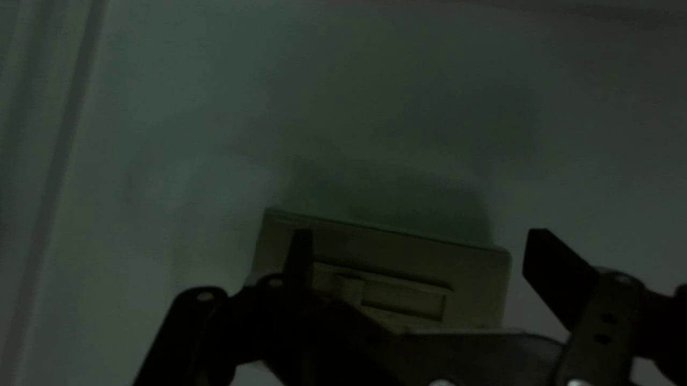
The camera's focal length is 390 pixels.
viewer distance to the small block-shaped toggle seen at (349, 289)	17.4 centimetres.
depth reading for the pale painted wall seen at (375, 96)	21.6 centimetres.
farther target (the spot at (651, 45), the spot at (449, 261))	The spot at (651, 45).
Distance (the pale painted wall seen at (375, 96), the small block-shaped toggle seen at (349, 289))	10.6 centimetres.
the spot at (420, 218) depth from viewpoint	21.2 centimetres.
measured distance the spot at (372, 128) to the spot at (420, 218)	5.5 centimetres.
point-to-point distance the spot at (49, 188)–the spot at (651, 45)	34.2 centimetres.
